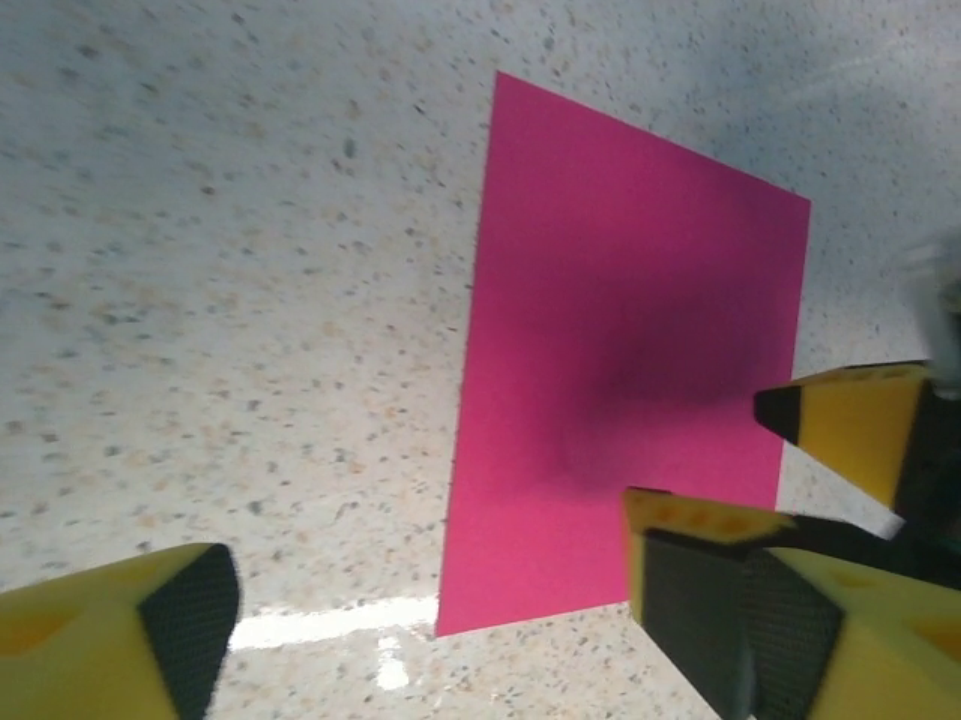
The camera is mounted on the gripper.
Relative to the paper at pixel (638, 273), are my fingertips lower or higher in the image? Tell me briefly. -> The fingertips are lower in the image.
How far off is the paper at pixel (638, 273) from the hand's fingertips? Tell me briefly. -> 168 millimeters, roughly.
